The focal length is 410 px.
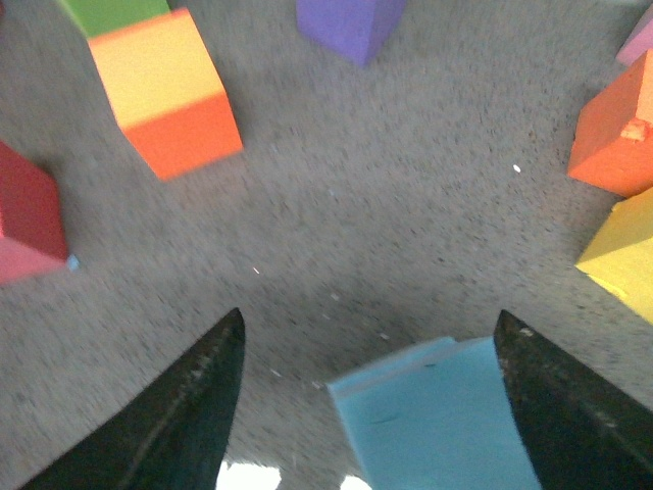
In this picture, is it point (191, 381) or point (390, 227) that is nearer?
point (191, 381)

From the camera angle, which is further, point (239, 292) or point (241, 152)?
point (241, 152)

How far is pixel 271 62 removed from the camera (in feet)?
1.065

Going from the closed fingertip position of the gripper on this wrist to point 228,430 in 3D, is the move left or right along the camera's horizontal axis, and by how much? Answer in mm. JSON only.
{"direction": "left", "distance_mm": 30}

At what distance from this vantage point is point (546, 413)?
0.248 ft

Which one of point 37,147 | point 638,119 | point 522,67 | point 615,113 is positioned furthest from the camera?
point 522,67

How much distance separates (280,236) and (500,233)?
0.504ft

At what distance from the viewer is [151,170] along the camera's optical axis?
0.285m

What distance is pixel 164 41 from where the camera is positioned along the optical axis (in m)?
0.238

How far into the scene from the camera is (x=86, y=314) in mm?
246

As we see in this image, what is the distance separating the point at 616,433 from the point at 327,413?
19.0 cm

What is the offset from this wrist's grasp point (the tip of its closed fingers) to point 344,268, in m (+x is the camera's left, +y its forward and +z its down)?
(-0.002, 0.167, -0.007)

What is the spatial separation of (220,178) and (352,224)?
0.097 metres

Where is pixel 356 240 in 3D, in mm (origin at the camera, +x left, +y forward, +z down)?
(-21, 277, -7)

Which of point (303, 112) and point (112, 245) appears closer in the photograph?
point (112, 245)

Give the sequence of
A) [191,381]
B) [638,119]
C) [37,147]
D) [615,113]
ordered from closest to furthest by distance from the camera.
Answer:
[191,381]
[638,119]
[615,113]
[37,147]

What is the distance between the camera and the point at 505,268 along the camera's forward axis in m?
0.275

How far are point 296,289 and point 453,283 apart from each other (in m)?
0.104

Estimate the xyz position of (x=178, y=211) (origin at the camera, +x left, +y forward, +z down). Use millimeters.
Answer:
(100, 274, -26)

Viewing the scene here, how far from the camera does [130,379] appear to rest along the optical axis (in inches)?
9.26

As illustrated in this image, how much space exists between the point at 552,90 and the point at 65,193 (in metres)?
0.382

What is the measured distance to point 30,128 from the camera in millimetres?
294

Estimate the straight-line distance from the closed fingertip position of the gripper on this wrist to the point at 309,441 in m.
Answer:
0.158

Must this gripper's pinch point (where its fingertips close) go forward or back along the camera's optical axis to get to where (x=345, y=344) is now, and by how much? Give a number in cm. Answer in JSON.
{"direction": "forward", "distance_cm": 14.9}

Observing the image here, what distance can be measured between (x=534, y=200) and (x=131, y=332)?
0.943 feet

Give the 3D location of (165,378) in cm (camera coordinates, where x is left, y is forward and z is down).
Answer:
(3.0, 7.6, 2.4)

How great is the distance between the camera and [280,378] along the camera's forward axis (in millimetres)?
241
